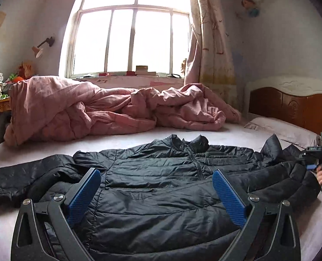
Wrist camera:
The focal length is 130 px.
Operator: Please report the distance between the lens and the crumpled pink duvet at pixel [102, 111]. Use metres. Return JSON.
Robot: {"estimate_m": 0.538}
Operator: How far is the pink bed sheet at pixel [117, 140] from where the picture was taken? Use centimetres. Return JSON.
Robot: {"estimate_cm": 48.4}
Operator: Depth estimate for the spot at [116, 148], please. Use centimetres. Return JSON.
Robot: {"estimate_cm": 42.3}
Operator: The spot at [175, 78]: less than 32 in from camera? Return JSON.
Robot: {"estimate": false}
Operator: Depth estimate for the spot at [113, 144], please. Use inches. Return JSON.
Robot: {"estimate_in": 17.9}
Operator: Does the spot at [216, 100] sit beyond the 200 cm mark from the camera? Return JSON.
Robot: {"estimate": false}
